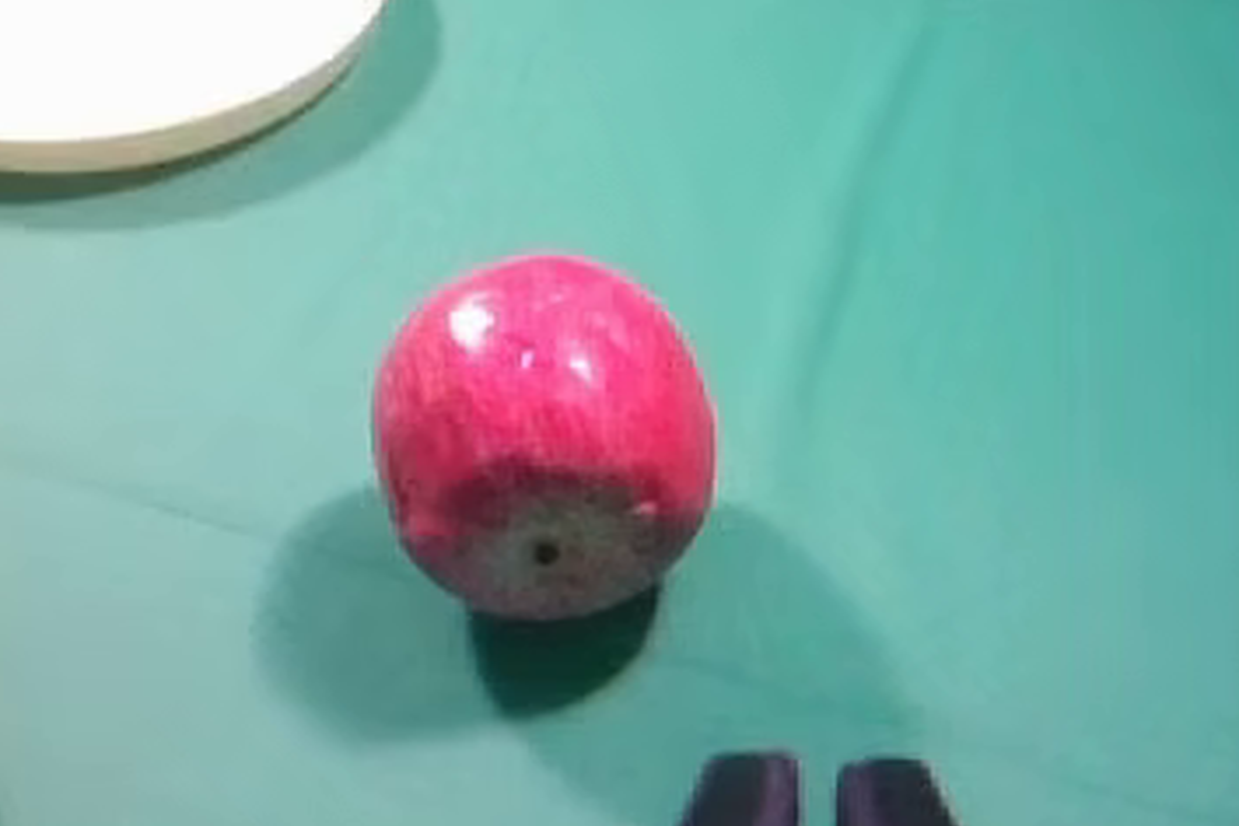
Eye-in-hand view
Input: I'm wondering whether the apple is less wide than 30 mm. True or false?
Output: False.
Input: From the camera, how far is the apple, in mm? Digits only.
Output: 359
